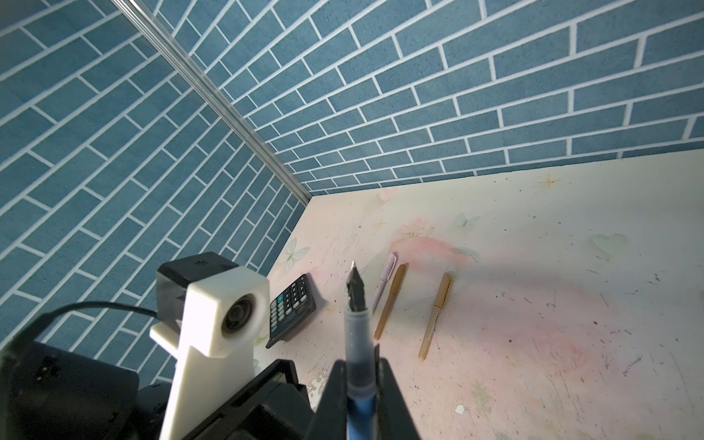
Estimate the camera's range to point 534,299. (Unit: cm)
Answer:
34.6 cm.
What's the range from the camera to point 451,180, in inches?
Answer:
21.8 in.
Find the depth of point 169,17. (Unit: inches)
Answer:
21.0 in.
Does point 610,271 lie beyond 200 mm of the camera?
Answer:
Yes.
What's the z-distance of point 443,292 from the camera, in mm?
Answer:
411 mm.
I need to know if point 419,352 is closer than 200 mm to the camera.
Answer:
No.
